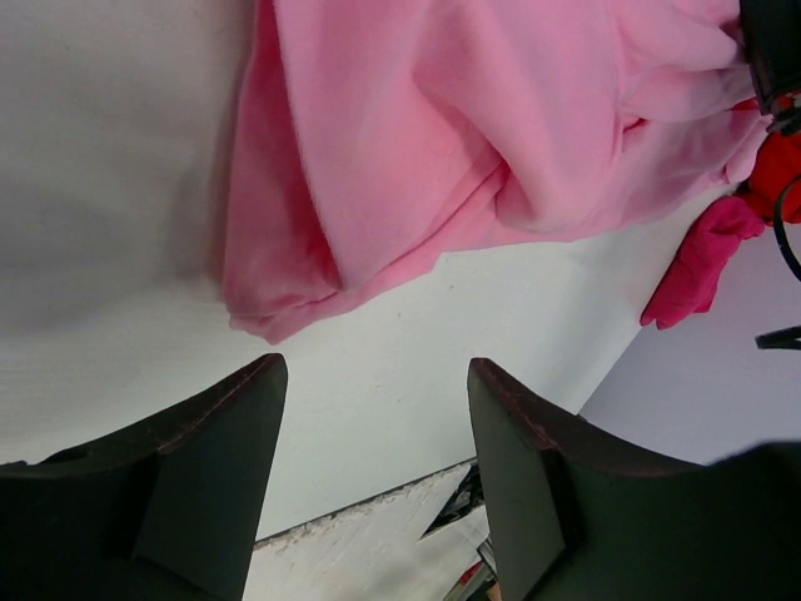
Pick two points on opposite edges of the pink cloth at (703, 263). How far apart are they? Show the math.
Real size ≈ 19.1 cm
Edges: (658, 328), (745, 203)
Size in the image = √((745 - 658)² + (328 - 203)²) = 152 px
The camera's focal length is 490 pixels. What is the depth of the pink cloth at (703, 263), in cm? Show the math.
Depth = focal length · real size / size in the image = 490 · 19.1 / 152 = 61.6 cm
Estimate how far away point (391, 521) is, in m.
0.462
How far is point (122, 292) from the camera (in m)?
0.149
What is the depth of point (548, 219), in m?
0.211
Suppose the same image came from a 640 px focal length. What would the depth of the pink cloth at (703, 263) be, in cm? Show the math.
Depth = focal length · real size / size in the image = 640 · 19.1 / 152 = 80.4 cm
